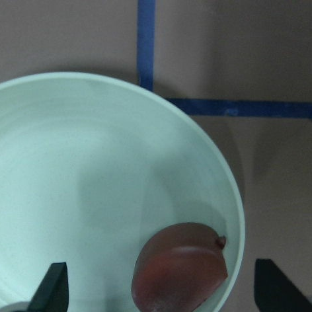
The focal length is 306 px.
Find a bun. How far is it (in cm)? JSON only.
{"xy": [181, 269], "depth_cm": 17.0}
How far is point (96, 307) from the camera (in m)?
0.213
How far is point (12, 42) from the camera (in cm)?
17.6
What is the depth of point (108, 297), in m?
0.212
